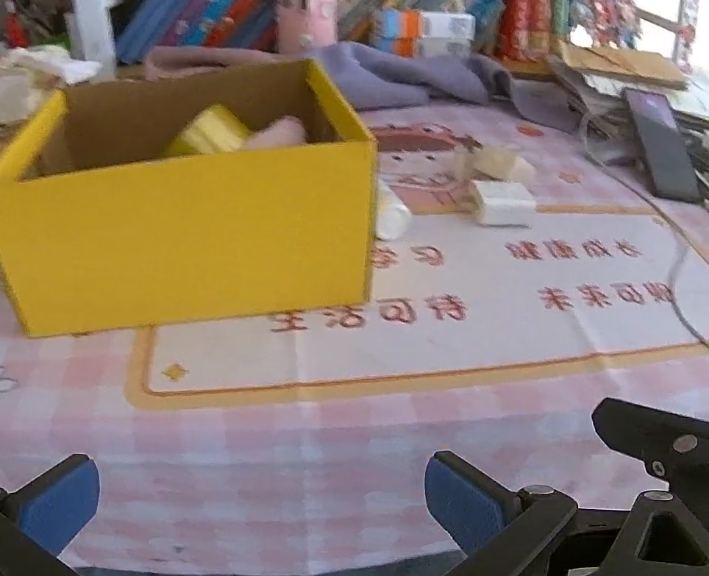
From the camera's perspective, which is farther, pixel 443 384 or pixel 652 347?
pixel 652 347

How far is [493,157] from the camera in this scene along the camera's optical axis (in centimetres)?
48.6

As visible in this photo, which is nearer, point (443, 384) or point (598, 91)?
point (443, 384)

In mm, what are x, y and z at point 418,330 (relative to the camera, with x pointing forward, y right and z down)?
(351, 42, 27)

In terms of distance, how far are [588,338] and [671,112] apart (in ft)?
1.399

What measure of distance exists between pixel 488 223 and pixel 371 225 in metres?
0.166

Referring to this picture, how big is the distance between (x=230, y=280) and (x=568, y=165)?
0.436m

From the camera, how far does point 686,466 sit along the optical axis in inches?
4.43

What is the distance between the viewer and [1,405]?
27.5 centimetres

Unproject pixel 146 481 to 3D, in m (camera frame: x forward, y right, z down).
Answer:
(0.291, -0.120, 0.114)

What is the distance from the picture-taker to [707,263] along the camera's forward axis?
1.463ft

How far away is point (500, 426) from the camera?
0.981 feet

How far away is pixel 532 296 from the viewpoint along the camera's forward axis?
0.387 metres

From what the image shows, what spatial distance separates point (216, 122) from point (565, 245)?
303mm

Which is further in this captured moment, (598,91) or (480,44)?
(480,44)

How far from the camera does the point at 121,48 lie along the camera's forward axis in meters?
0.734

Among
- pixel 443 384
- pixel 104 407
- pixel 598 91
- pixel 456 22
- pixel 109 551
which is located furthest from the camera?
pixel 456 22

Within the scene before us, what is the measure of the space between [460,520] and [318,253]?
234 mm

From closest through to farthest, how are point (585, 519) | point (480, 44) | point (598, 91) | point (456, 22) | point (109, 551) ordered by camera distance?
1. point (585, 519)
2. point (109, 551)
3. point (598, 91)
4. point (456, 22)
5. point (480, 44)

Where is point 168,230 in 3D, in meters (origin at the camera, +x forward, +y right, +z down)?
(0.298, -0.104, -0.034)

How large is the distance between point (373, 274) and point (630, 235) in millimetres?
264

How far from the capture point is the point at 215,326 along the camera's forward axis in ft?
1.126

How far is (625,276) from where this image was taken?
41.6 centimetres
